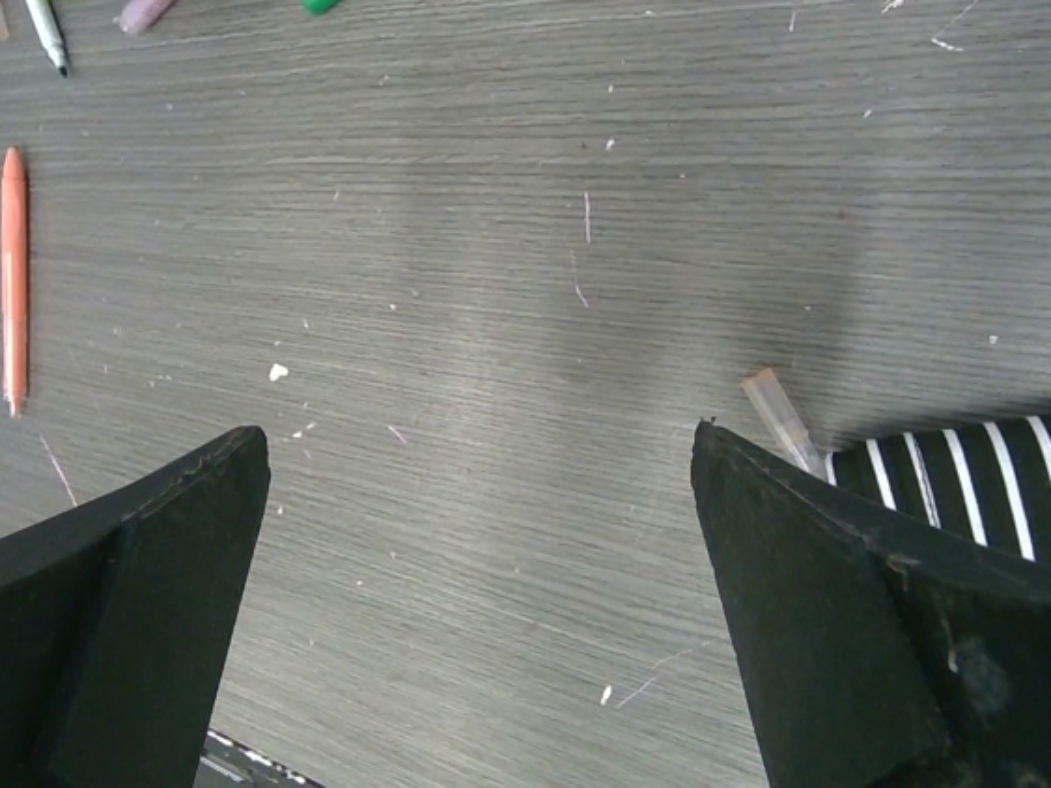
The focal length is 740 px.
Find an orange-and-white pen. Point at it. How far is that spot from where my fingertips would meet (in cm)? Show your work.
Where the fingertips would meet: pixel (472, 436), depth ≈ 14.9 cm
Orange-and-white pen: pixel (14, 195), depth ≈ 37.8 cm
Forward = object depth - fingertip depth = 37.8 - 14.9 = 22.9 cm
Right of the fingertips ≈ -24.2 cm
Down from the fingertips ≈ -9.8 cm
Distance = sqrt(forward^2 + right^2 + down^2) = sqrt(22.9^2 + (-24.2)^2 + (-9.8)^2) = 34.7 cm
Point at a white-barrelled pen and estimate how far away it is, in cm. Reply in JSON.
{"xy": [38, 8], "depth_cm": 35.2}
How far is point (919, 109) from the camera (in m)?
0.200
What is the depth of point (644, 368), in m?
0.244
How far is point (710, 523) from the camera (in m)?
0.136
